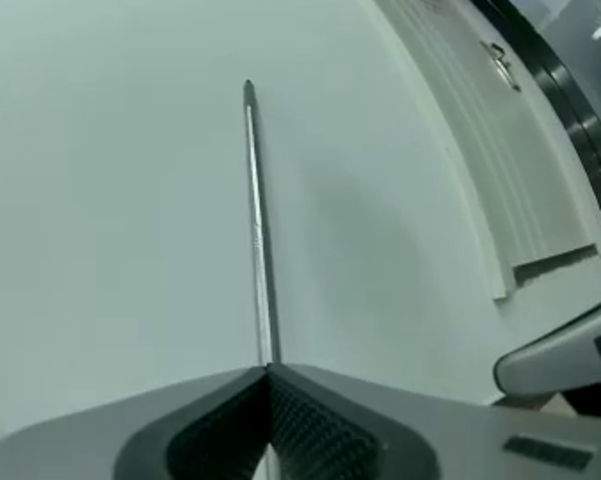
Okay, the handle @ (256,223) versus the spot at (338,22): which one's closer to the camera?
The handle @ (256,223)

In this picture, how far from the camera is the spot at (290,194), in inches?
15.8 inches

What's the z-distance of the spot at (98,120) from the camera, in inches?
13.1 inches

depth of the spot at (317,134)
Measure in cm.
45.9 centimeters

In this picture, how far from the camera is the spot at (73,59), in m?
0.347 meters

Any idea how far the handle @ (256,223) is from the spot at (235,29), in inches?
18.5 inches

